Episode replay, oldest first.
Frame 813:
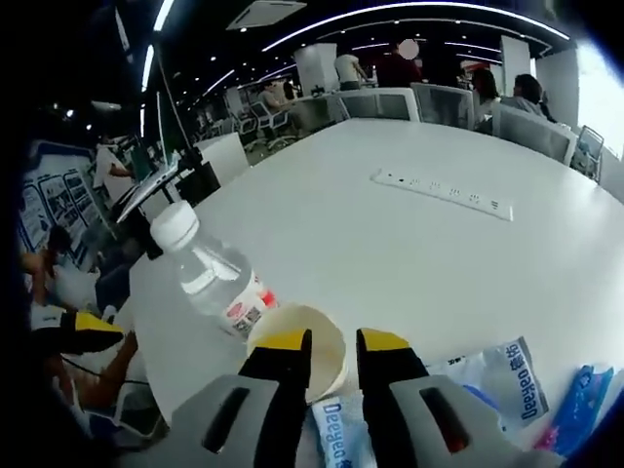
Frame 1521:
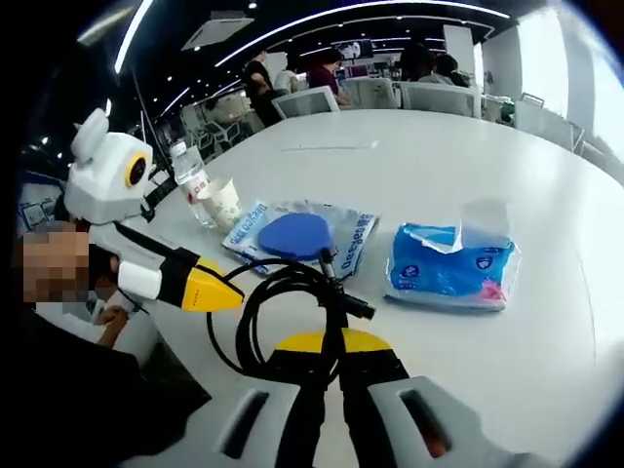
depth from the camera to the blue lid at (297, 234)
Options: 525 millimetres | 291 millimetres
291 millimetres

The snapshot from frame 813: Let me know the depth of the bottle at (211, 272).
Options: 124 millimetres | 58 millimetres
124 millimetres

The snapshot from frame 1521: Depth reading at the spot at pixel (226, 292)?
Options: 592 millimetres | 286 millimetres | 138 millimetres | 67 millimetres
138 millimetres

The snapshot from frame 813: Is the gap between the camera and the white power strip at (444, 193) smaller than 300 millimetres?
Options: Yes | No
No

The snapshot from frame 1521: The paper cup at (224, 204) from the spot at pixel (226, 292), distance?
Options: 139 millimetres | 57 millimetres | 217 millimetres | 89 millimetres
217 millimetres

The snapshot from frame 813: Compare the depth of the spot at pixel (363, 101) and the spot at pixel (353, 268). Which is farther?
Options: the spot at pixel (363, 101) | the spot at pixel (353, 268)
the spot at pixel (363, 101)

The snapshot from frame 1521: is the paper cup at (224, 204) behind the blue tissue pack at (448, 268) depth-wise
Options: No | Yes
Yes

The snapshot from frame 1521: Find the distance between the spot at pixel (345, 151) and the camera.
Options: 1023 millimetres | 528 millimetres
528 millimetres

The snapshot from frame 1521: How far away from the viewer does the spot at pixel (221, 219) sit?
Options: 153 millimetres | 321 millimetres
321 millimetres

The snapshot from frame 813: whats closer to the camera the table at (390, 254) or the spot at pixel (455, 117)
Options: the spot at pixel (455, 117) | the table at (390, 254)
the table at (390, 254)

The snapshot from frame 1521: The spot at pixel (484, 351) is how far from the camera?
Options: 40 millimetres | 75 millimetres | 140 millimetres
140 millimetres

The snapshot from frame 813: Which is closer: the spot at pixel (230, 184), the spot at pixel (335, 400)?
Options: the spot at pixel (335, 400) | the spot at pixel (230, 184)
the spot at pixel (335, 400)

